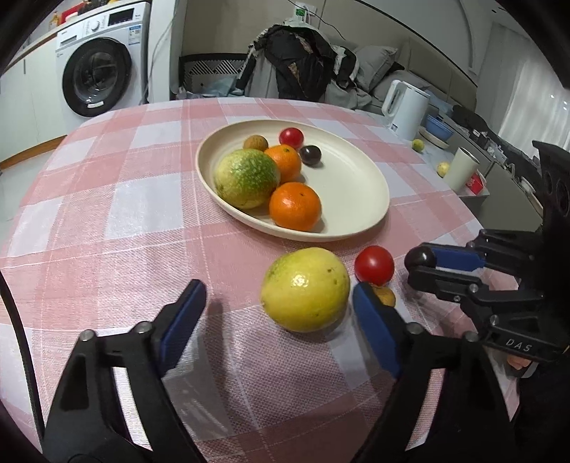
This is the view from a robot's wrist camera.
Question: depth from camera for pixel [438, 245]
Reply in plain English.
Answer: The z-distance from the camera to pixel [438, 245] is 5 inches.

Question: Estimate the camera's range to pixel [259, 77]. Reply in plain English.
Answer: The range from the camera to pixel [259, 77] is 40 inches.

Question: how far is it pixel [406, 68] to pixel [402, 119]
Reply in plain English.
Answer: A straight line from pixel [406, 68] to pixel [402, 119] would be 55 inches long.

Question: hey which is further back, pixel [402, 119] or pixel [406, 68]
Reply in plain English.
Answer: Of pixel [402, 119] and pixel [406, 68], the camera is farther from pixel [406, 68].

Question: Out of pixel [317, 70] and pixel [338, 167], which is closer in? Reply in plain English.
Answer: Of pixel [317, 70] and pixel [338, 167], the shallower in depth is pixel [338, 167].

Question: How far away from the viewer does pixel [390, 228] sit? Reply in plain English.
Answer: Relative to the camera, pixel [390, 228] sits at a depth of 8 inches.

